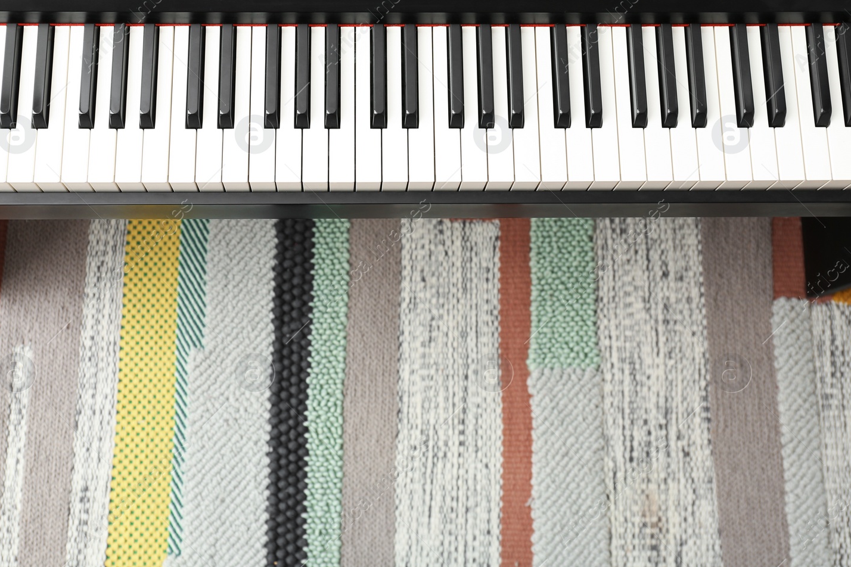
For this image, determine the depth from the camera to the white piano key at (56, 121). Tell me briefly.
0.795 metres, roughly.

